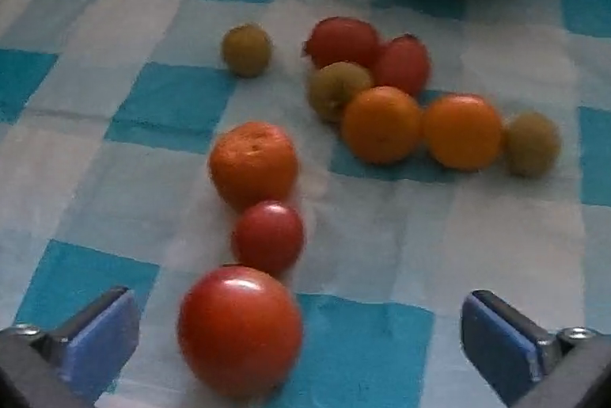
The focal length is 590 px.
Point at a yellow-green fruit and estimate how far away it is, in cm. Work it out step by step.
Pixel: (244, 47)
Edge pixels: (246, 24), (246, 77)
Size in the image = 77 − 24 = 53 px
Real size ≈ 2.6 cm
Depth = focal length × real size / size in the image = 590 × 2.6 / 53 = 28.9 cm
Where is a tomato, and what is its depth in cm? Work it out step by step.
Pixel: (239, 330)
Edge pixels: (177, 331), (301, 331)
Size in the image = 301 − 177 = 124 px
Real size ≈ 4.0 cm
Depth = focal length × real size / size in the image = 590 × 4.0 / 124 = 19.0 cm
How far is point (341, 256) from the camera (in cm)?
22.6
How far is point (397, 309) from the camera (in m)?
0.209
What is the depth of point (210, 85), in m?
0.293
